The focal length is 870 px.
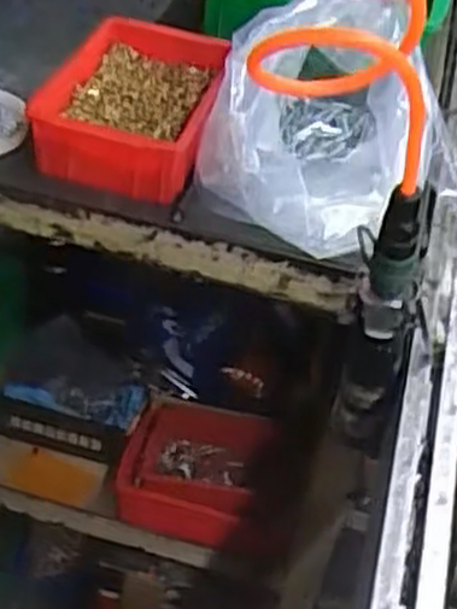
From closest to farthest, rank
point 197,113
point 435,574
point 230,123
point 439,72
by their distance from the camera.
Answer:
point 435,574 < point 230,123 < point 197,113 < point 439,72

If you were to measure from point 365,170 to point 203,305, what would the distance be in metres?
0.35

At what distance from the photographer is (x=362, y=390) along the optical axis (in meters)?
0.66

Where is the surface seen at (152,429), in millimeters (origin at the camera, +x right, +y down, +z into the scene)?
(-89, 147, 1013)

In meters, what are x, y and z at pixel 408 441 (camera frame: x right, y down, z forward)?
(0.119, 0.092, 0.579)

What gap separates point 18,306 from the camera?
1030mm

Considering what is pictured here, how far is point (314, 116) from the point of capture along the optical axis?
0.86m

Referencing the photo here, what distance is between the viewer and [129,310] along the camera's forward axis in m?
1.04

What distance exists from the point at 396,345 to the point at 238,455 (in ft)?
1.38

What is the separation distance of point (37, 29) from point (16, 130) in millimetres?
197

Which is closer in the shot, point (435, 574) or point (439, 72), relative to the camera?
point (435, 574)

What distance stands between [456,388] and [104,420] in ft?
1.62

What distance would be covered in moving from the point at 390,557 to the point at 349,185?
336 millimetres

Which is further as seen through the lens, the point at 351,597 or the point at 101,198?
the point at 351,597

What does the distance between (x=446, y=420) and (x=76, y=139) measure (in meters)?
0.35

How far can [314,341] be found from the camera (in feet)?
3.36

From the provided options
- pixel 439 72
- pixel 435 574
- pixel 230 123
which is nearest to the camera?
pixel 435 574

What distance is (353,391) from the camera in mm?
668

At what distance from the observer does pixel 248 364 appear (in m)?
1.04

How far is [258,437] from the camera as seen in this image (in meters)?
0.99

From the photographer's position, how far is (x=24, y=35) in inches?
35.00

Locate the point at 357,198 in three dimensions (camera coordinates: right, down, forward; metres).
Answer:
(0.105, -0.086, 0.727)

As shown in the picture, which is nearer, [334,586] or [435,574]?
[435,574]
